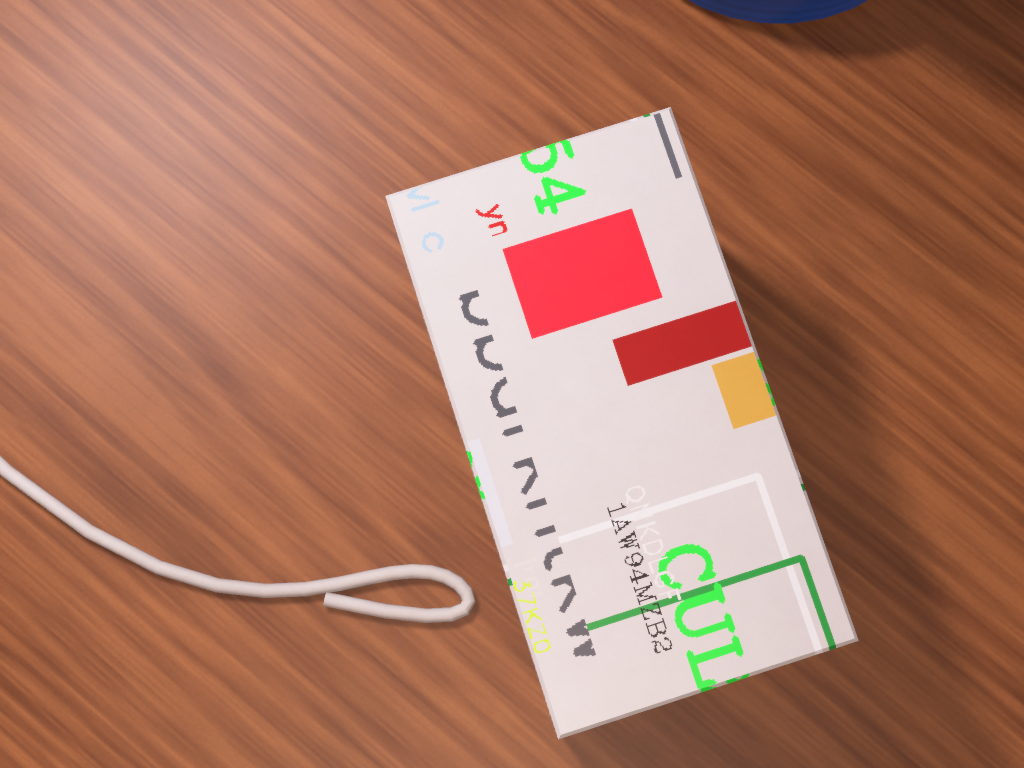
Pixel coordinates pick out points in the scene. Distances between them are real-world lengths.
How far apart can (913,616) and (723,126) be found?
14.1cm

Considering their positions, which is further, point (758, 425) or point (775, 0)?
point (775, 0)

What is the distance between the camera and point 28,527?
0.422m

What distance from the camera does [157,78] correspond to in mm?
442

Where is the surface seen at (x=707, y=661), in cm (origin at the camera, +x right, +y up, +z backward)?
(4.2, -5.9, -34.0)

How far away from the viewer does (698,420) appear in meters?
0.349

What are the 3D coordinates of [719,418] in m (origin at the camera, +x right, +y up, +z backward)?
(0.045, -0.008, -0.349)

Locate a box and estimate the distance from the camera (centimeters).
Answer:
(618, 423), 34.9 centimeters

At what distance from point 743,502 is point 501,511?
53mm

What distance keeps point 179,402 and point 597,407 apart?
0.133m

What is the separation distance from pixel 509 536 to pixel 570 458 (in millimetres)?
22

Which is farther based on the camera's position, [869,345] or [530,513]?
[869,345]

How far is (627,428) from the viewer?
0.348 meters

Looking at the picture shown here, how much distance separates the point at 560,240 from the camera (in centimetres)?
35.5

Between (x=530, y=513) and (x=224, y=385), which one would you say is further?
(x=224, y=385)

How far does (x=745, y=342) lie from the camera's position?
0.351 meters

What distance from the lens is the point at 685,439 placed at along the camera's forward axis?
1.142 ft

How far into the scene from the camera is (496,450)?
348mm
